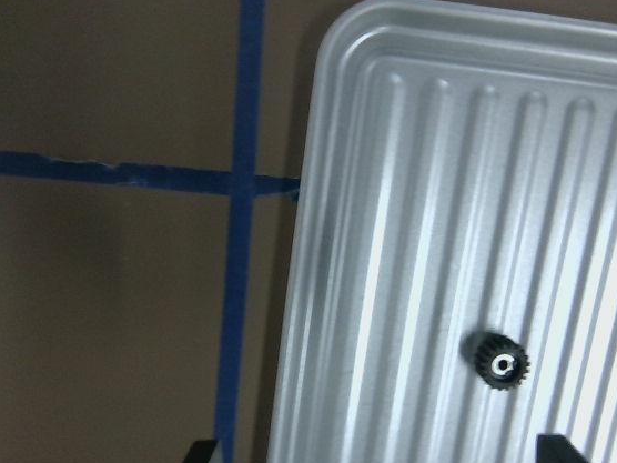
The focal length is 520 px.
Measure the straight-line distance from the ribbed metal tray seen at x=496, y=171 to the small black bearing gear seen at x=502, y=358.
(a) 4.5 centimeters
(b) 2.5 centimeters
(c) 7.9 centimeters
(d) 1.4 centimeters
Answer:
c
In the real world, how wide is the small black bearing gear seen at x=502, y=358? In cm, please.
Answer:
2.2 centimeters
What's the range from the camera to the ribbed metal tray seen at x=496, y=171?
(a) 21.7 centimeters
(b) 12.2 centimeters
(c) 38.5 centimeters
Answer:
a
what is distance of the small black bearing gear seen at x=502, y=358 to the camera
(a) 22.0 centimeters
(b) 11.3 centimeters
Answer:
a
